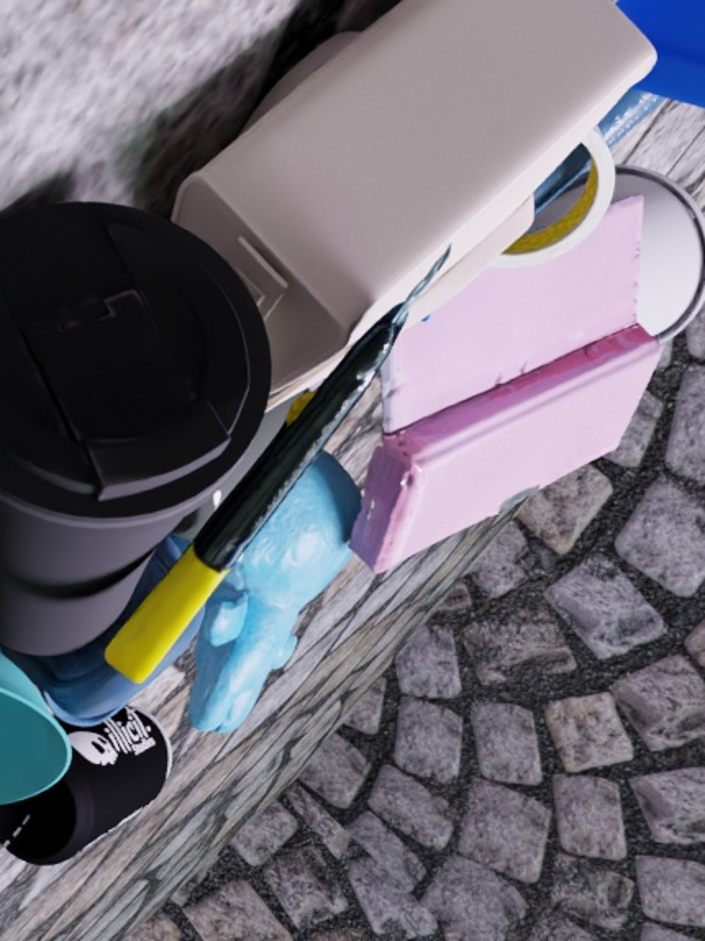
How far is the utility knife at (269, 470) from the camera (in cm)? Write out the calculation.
Edge pixels: (449, 257), (114, 670)
True size parallel to the image plane ≈ 17.8 cm
Size in pixels = √((449 − 114)² + (670 − 257)²) = 532 px
Focal length ≈ 1500 px
Depth = focal length × true size ÷ size in pixels = 1500 × 17.8 ÷ 532 = 50.2 cm
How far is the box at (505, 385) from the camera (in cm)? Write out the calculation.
Edge pixels: (640, 201), (377, 572)
True size parallel to the image plane ≈ 26.2 cm
Size in pixels = √((640 − 377)² + (572 − 201)²) = 455 px
Depth = focal length × true size ÷ size in pixels = 1500 × 26.2 ÷ 455 = 86.4 cm
